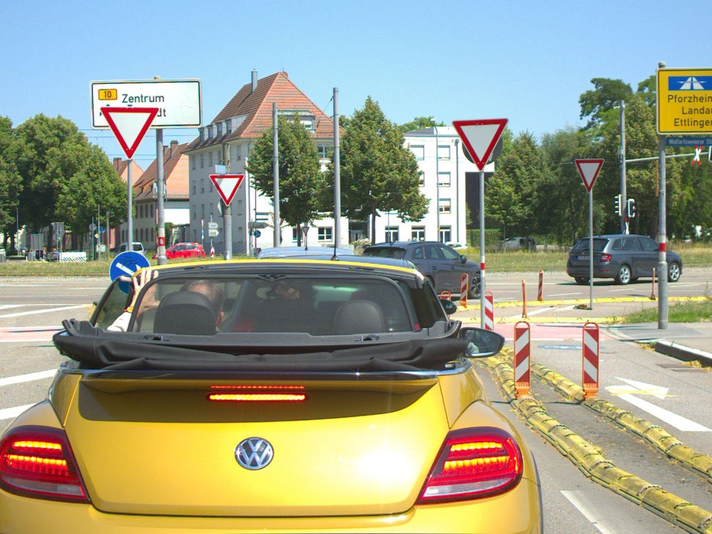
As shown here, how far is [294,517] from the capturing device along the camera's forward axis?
14.1 ft

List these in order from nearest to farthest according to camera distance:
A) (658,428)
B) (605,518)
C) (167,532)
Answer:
1. (167,532)
2. (605,518)
3. (658,428)

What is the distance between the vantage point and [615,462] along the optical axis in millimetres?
10495

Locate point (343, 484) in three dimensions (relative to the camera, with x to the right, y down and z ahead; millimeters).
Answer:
(-36, 620, 4381)

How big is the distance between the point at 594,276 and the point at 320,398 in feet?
133

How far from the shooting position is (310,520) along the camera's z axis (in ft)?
14.2

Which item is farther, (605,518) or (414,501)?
(605,518)

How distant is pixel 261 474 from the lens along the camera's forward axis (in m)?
4.46

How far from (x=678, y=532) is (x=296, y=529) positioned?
427 centimetres

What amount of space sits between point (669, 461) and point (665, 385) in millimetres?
5953

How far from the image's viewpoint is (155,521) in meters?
4.31

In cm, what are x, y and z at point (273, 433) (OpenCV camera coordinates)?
(-24, 49, 449)

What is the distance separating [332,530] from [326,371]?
616mm

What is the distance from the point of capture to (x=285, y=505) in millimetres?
4316

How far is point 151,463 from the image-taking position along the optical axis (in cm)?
442

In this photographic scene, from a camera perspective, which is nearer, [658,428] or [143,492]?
[143,492]

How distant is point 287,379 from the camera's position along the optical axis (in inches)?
187

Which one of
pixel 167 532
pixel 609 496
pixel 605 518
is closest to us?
pixel 167 532

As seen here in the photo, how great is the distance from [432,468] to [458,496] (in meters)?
0.12

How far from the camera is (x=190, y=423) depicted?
4553 millimetres

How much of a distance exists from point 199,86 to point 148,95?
84 cm

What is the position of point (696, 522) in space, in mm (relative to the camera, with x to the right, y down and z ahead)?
(1807, 1348, 8103)

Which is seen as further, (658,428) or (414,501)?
(658,428)
